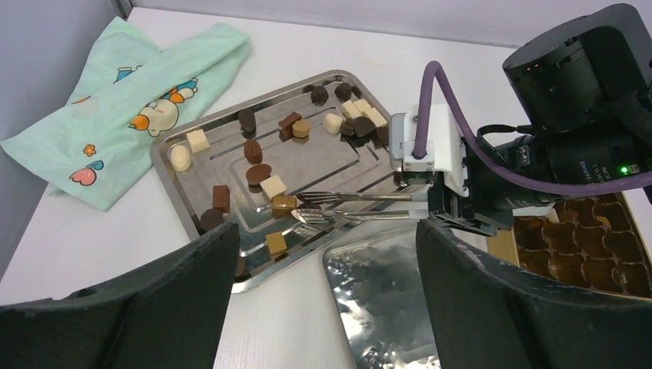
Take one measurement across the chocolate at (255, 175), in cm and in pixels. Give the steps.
True size ≈ 3.6 cm
Opposite edges: (248, 181), (268, 165)
Apparent size = √((268 - 248)² + (181 - 165)²) = 26 px
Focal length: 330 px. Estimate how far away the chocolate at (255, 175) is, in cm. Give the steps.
Distance from the camera = focal length · true size / apparent size = 330 · 3.6 / 26 = 45.7 cm
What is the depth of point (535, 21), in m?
0.669
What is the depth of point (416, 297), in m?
0.407
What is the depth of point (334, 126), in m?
0.509
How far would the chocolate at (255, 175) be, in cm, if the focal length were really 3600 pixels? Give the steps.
Distance from the camera = focal length · true size / apparent size = 3600 · 3.6 / 26 = 498.5 cm
